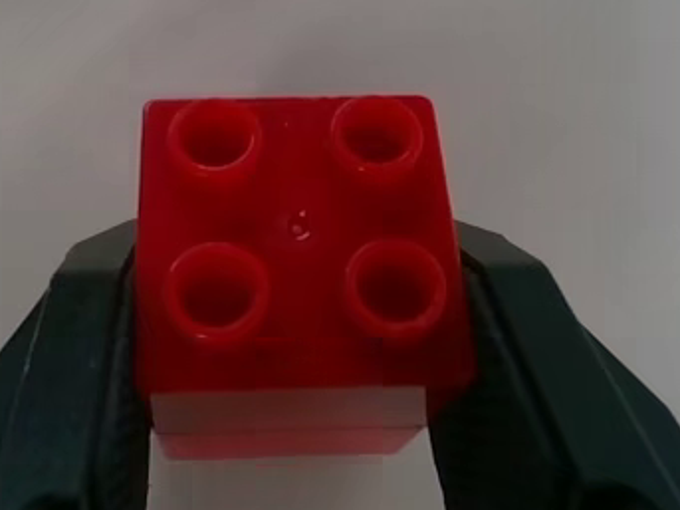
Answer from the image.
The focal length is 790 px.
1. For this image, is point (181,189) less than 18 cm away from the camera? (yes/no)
yes
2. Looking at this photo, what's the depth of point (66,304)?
The camera is 6.8 cm from point (66,304).
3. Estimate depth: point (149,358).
7.2 cm.
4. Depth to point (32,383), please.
6.2 cm, roughly.
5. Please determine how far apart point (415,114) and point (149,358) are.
It's about 3.6 cm.
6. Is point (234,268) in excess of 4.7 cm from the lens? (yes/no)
yes
